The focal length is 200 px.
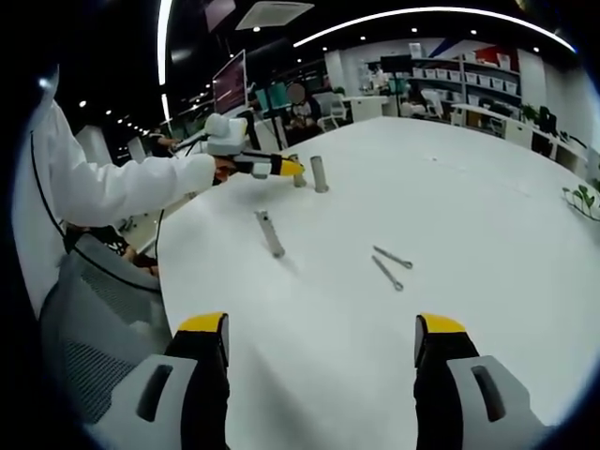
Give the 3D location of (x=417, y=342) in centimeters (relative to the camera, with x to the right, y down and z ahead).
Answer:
(4.8, 5.1, 7.1)

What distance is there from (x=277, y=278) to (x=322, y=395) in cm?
13.6

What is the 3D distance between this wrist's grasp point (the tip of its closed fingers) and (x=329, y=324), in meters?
0.048

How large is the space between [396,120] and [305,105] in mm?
1564

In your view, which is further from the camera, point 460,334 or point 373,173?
point 373,173

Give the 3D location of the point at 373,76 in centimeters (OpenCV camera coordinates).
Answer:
(133.6, -334.2, 322.8)

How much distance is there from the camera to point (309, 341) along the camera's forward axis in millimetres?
156

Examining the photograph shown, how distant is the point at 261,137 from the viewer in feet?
6.029

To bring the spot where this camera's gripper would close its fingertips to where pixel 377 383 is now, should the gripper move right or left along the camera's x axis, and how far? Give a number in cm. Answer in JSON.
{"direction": "right", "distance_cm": 4.6}

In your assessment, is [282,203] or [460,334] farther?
[282,203]

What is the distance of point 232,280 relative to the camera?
0.759ft

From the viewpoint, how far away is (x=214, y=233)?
327 millimetres

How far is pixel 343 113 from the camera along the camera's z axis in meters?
2.910

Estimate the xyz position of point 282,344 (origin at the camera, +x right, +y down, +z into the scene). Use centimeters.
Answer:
(-2.6, 10.3, 15.7)

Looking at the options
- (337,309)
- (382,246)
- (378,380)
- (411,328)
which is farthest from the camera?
(382,246)

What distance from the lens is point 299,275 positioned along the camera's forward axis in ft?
0.720

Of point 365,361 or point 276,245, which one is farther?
point 276,245

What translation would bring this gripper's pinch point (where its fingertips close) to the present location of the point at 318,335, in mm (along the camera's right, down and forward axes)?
(1, 31, 33)

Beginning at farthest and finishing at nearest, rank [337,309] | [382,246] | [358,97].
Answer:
1. [358,97]
2. [382,246]
3. [337,309]

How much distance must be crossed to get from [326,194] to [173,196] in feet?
0.888

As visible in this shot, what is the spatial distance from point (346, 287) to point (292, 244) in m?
0.099

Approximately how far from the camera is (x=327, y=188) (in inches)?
14.07

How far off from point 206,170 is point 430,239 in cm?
35.6

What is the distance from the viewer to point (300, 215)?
313 mm

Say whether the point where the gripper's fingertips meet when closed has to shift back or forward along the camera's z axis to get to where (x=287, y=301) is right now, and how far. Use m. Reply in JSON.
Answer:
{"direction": "forward", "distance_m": 0.069}

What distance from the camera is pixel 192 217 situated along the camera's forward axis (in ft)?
1.324

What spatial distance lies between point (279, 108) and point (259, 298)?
1.861 meters
